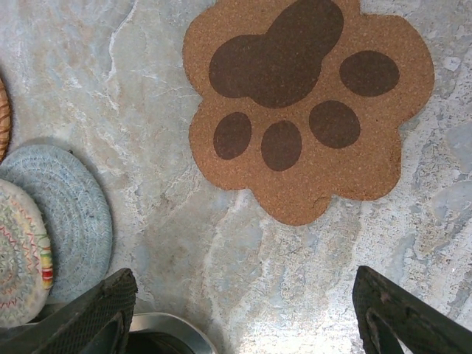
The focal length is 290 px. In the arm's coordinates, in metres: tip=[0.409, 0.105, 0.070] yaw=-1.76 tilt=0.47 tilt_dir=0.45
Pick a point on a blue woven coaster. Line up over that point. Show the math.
Blue woven coaster: pixel (67, 214)
Spot straight below the gripper: (278, 233)
Error right in the picture ≈ -0.140 m
Error up in the picture ≈ 0.004 m
Picture right, in the arm's axes = (cos(yaw), sin(yaw)) = (cos(-1.76), sin(-1.76)) = (-0.188, -0.982)
Picture up, in the arm's axes = (-sin(yaw), cos(yaw)) = (0.982, -0.188)
Move = error right × picture right + error up × picture up = -0.140 × (-0.188, -0.982) + 0.004 × (0.982, -0.188) = (0.030, 0.137) m
Goal = tip + move = (0.409, 0.105) + (0.030, 0.137) = (0.439, 0.242) m
Distance to move = √(0.030² + 0.137²) = 0.140 m
Lined up before the move (within 0.02 m)? 0.140 ≥ 0.02, so no
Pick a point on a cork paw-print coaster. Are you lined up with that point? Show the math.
Cork paw-print coaster: pixel (310, 110)
Spot straight below the gripper: (278, 233)
Error right in the picture ≈ 0.017 m
Error up in the picture ≈ 0.062 m
Picture right, in the arm's axes = (cos(yaw), sin(yaw)) = (cos(-1.76), sin(-1.76)) = (-0.188, -0.982)
Picture up, in the arm's axes = (-sin(yaw), cos(yaw)) = (0.982, -0.188)
Move = error right × picture right + error up × picture up = 0.017 × (-0.188, -0.982) + 0.062 × (0.982, -0.188) = (0.058, -0.028) m
Goal = tip + move = (0.409, 0.105) + (0.058, -0.028) = (0.467, 0.077) m
Distance to move = √(0.058² + (-0.028)²) = 0.064 m
Lined up (within 0.02 m)? 0.064 ≥ 0.02, so no
